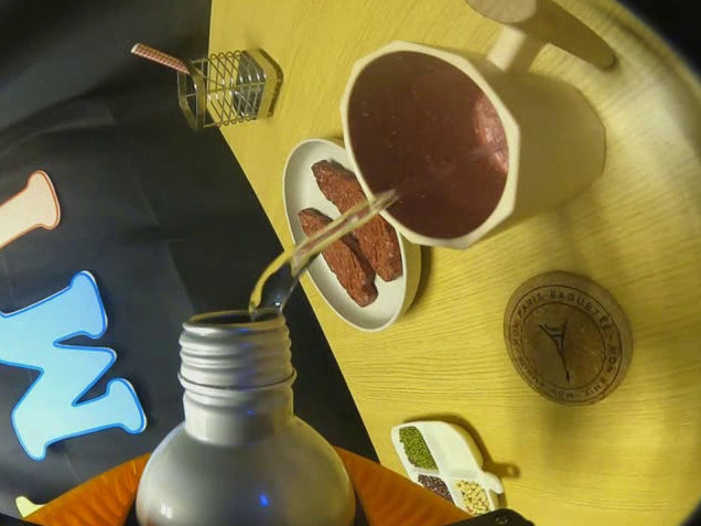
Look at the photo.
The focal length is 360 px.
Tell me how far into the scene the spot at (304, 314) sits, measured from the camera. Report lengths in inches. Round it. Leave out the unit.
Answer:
24
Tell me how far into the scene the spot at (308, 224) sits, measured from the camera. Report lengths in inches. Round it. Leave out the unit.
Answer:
15
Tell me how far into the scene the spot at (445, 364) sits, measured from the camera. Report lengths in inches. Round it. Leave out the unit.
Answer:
11
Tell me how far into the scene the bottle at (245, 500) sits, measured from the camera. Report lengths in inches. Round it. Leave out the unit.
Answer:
3
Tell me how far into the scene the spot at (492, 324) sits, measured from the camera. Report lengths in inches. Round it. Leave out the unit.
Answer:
9
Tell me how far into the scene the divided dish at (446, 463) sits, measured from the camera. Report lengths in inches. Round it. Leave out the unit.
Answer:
12
